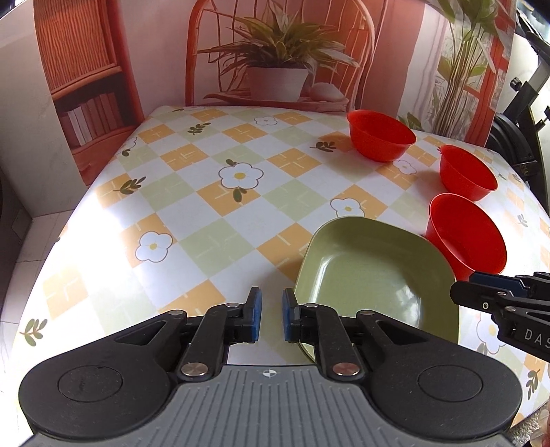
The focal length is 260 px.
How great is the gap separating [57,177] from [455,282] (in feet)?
4.244

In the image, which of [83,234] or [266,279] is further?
[83,234]

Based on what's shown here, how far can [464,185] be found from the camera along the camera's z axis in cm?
29.3

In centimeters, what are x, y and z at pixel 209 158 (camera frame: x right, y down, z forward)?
(-8.6, -10.6, 35.2)

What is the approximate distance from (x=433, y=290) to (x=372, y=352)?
17.1cm

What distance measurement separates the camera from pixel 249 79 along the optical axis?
507 mm

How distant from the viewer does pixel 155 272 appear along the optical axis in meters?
0.229

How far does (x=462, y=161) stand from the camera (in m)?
0.349

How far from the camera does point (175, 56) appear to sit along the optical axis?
0.422 meters

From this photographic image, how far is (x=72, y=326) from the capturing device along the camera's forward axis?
182 mm

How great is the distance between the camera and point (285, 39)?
1.423 ft

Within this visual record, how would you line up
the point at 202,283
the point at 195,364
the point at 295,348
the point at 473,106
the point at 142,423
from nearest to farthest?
the point at 142,423 → the point at 195,364 → the point at 295,348 → the point at 202,283 → the point at 473,106

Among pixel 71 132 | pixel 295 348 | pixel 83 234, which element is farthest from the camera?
pixel 71 132

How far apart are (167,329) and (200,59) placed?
552mm

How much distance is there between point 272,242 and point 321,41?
0.474 m

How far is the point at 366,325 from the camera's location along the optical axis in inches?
3.31

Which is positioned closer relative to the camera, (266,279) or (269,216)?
(266,279)

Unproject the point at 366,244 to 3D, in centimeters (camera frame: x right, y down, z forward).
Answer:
(9.1, 1.1, 22.8)

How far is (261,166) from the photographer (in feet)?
1.128

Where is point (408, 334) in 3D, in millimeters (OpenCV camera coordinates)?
(48, 35, 74)

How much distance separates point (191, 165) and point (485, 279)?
364 millimetres

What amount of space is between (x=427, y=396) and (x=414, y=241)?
0.198 m
